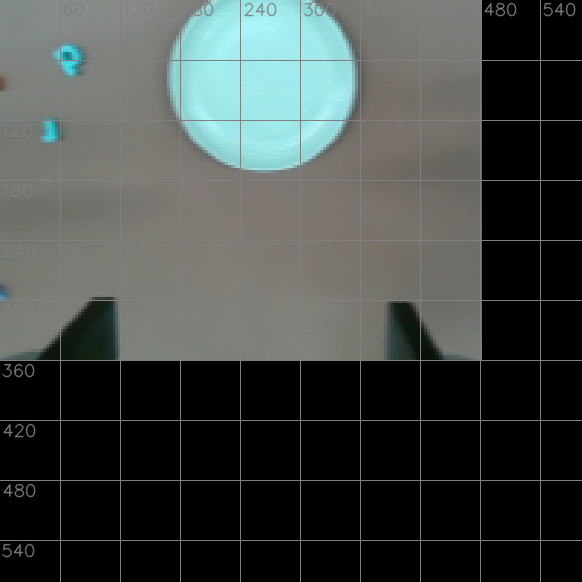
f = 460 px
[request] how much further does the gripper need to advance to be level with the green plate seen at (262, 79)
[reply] 36.2 cm
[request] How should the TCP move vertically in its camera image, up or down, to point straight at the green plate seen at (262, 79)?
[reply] up
